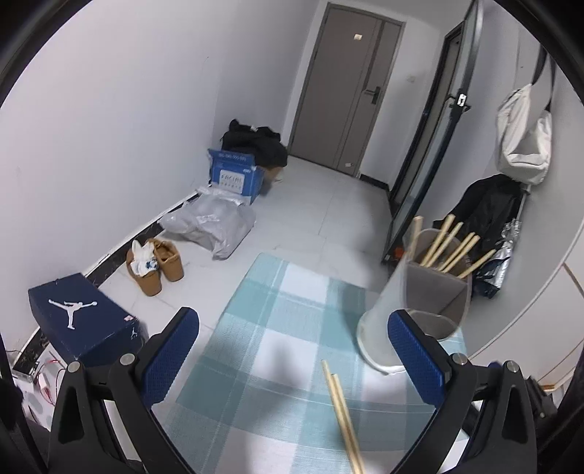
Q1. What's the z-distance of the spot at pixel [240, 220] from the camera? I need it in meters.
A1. 1.016

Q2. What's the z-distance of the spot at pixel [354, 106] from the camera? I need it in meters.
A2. 1.957

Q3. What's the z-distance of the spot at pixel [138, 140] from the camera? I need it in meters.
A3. 0.636

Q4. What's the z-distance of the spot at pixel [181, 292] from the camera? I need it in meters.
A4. 0.769

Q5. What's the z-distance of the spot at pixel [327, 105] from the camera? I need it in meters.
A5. 2.040

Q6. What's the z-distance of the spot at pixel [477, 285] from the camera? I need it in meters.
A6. 0.445

